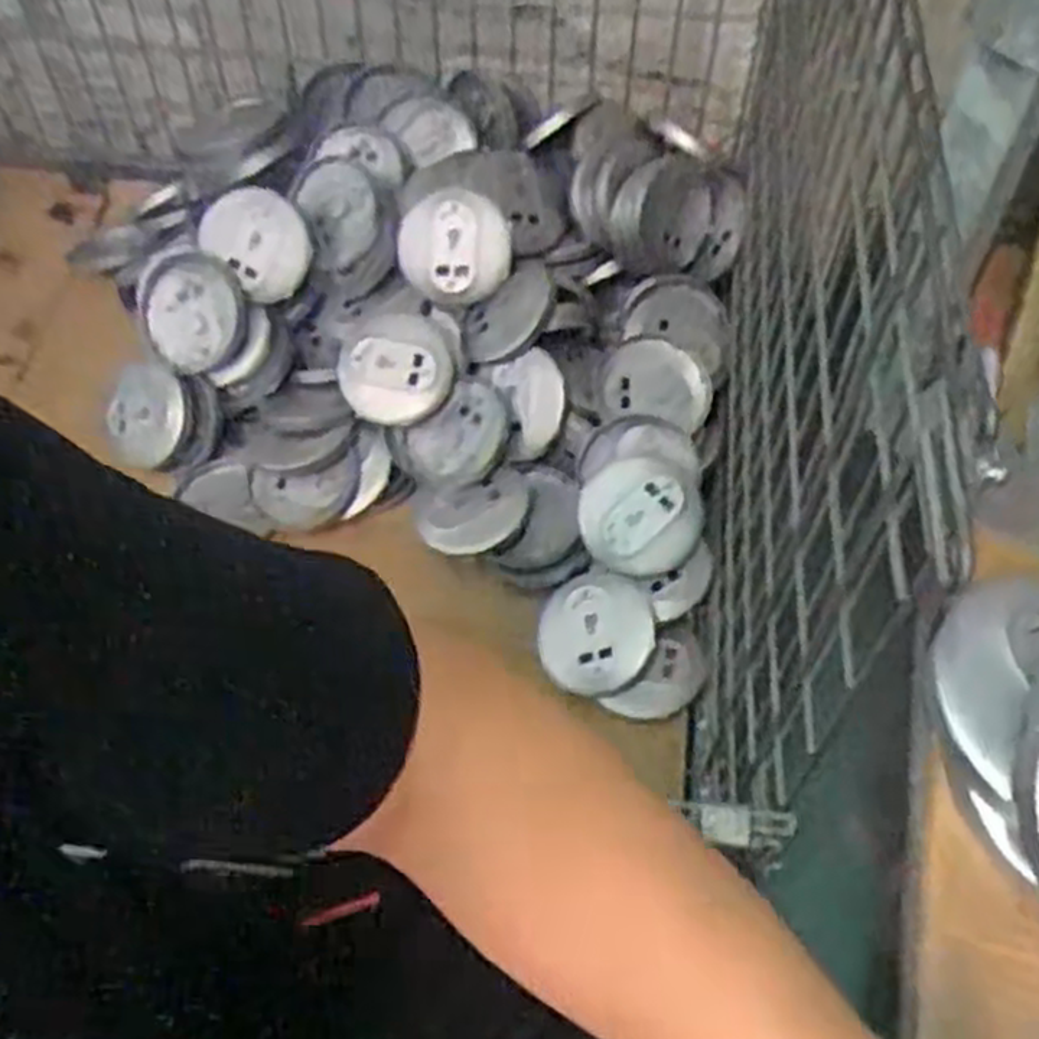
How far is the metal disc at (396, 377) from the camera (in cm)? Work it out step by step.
Edge pixels: (336, 371), (456, 371)
Physical size ≈ 13.8 cm
Apparent size = 456 - 336 = 120 px
Focal length ≈ 1080 px
Depth = focal length · physical size / apparent size = 1080 · 13.8 / 120 = 124.2 cm
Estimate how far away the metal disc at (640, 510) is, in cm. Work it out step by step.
Edge pixels: (577, 517), (703, 517)
Physical size ≈ 13.8 cm
Apparent size = 703 - 577 = 126 px
Depth = focal length · physical size / apparent size = 1080 · 13.8 / 126 = 118.3 cm
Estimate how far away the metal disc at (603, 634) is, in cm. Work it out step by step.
Edge pixels: (596, 570), (596, 698)
Physical size ≈ 13.7 cm
Apparent size = 698 - 570 = 128 px
Depth = focal length · physical size / apparent size = 1080 · 13.7 / 128 = 115.6 cm
